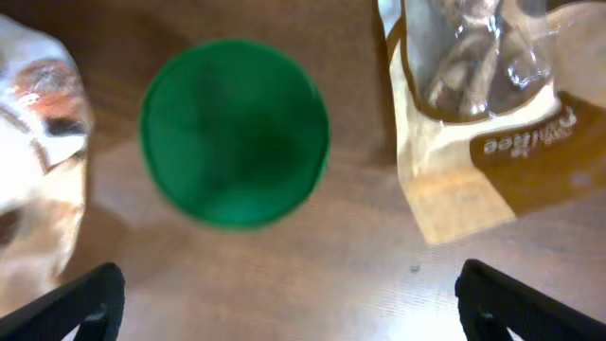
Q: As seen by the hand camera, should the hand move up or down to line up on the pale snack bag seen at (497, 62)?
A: Up in the wrist-cam view.
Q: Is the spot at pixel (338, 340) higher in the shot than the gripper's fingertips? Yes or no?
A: No.
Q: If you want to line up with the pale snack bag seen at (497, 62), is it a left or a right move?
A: Easy: right.
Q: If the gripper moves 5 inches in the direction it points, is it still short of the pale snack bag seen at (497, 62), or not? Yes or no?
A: No
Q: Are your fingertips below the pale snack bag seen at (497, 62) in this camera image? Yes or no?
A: Yes.
